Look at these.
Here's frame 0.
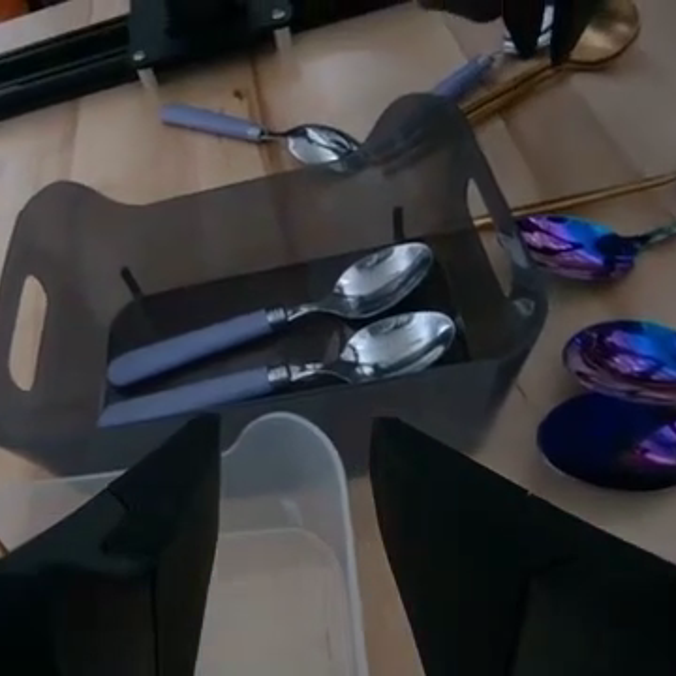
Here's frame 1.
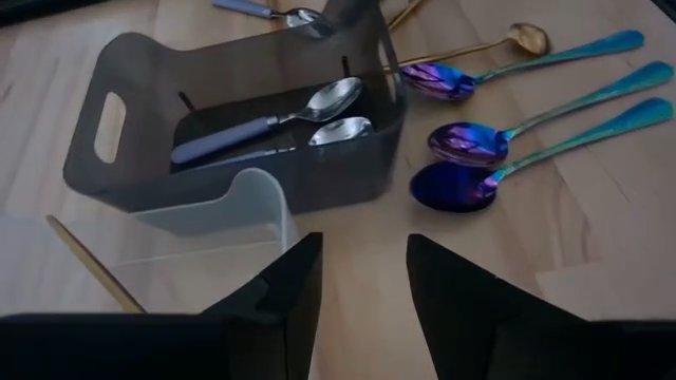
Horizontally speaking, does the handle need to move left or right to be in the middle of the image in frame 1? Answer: Left
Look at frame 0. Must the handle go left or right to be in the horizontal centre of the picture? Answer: Right
